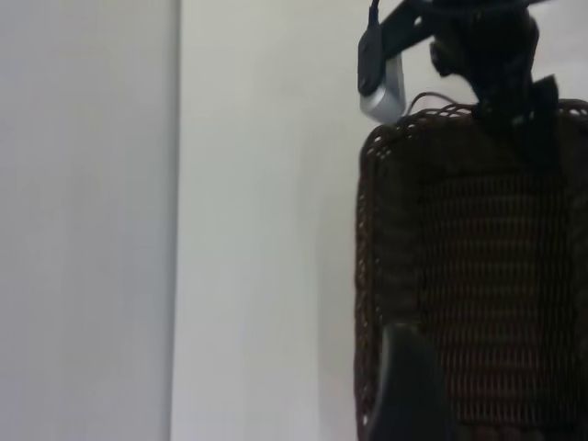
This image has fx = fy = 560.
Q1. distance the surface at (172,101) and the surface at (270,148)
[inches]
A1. 6.6 inches.

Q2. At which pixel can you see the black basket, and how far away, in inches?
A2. (478,276), 20.5 inches

